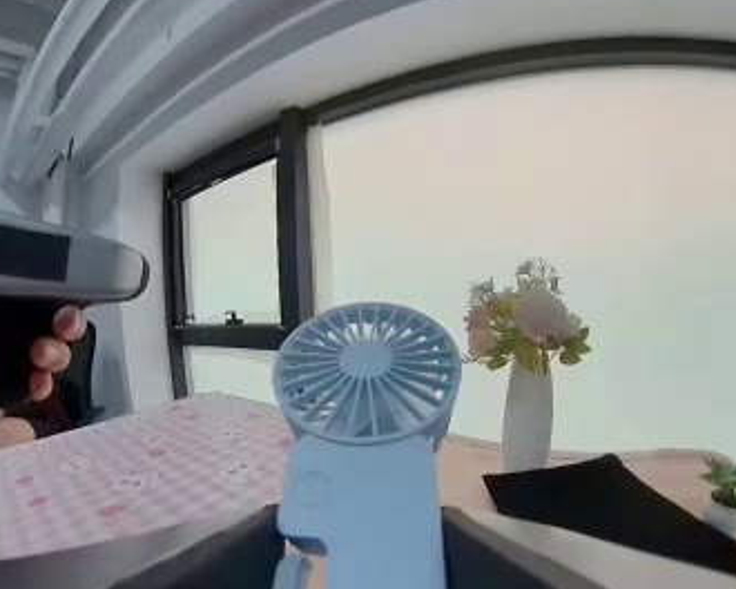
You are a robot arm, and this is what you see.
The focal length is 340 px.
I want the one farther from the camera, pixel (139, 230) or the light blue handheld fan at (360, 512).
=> I'd go with pixel (139, 230).
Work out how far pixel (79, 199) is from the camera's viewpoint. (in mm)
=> I'd say 1827 mm.
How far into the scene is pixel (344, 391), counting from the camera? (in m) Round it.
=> Pixel (344, 391) sits about 0.11 m away.
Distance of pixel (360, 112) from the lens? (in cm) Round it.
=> Around 122 cm.
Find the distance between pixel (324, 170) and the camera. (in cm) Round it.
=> About 129 cm.
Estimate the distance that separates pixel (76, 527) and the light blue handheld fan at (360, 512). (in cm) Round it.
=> Around 52 cm, point to point.
